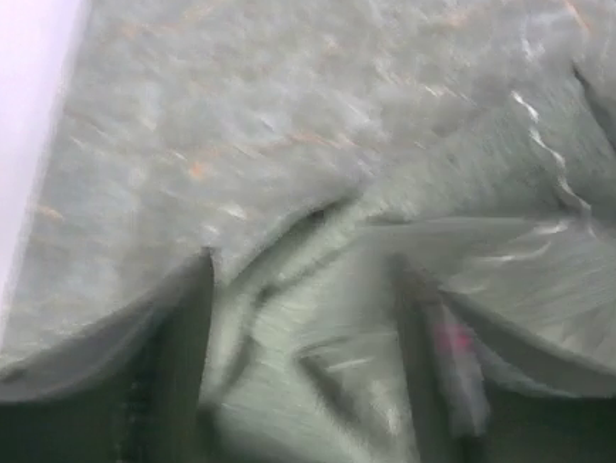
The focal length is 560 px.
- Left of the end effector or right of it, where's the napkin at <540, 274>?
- right
